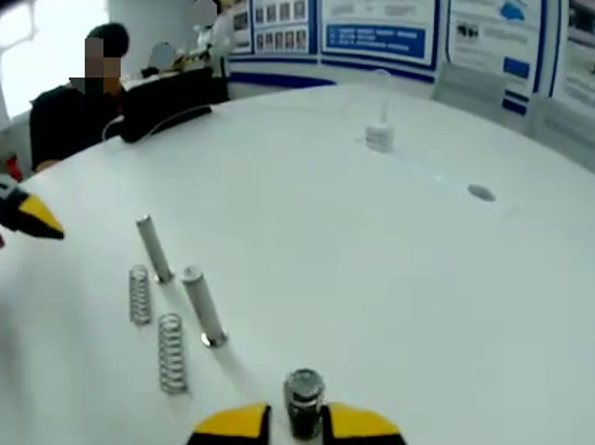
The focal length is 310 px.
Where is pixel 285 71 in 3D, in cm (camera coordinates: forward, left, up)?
(315.7, 13.8, 174.8)

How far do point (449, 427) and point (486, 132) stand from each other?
0.71 m

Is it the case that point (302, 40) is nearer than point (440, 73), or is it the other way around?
point (440, 73)

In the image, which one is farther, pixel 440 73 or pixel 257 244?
pixel 440 73

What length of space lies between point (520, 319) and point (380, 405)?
135 millimetres

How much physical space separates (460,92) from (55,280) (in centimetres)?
202.8

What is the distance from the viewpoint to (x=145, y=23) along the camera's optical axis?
10.951 feet

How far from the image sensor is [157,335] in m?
0.18

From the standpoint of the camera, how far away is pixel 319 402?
3.94 inches

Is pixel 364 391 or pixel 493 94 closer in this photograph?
pixel 364 391

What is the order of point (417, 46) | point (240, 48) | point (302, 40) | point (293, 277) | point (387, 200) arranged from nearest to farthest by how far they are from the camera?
point (293, 277), point (387, 200), point (417, 46), point (302, 40), point (240, 48)

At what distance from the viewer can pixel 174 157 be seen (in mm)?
447

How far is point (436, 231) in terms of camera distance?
266 mm

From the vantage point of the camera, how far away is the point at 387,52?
2.09 metres

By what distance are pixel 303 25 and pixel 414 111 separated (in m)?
2.59

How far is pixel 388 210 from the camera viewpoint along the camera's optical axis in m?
0.30

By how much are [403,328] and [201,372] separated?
129mm

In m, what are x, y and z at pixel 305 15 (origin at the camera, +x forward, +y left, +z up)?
(2.534, -0.076, 2.120)

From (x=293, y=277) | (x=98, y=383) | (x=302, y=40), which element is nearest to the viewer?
(x=98, y=383)

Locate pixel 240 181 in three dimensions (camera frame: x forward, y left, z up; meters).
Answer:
(0.356, 0.067, 0.050)

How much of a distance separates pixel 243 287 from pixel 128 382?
4.16 inches

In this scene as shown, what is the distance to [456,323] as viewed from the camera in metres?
0.18

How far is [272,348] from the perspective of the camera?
0.17 meters
